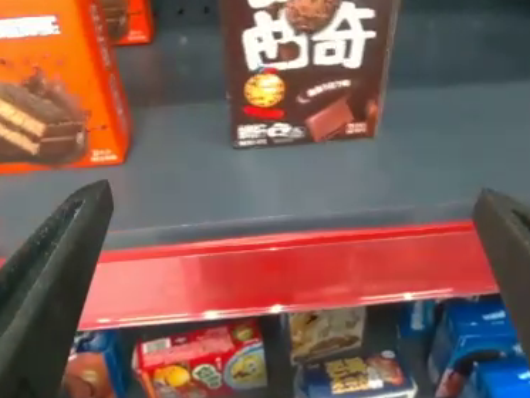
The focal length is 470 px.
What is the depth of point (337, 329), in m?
0.618
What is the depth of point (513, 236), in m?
0.105
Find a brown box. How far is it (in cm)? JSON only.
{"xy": [307, 22], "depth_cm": 23.5}
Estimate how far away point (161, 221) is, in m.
0.244
